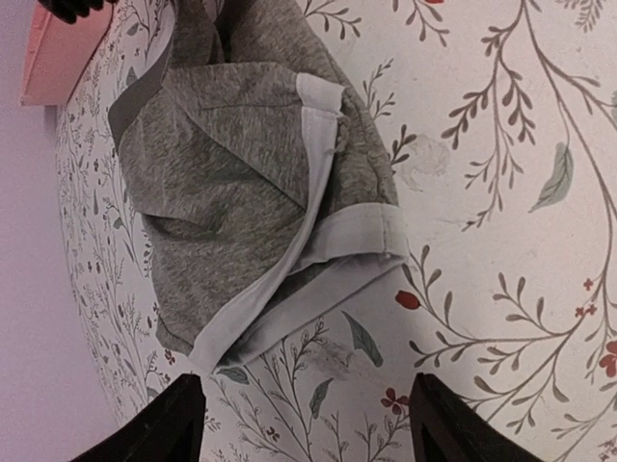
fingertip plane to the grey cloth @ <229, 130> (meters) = 0.093
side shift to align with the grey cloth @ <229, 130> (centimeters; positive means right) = -3.7
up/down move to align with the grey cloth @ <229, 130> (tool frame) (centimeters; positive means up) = 6.4
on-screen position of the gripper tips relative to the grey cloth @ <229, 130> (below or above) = below
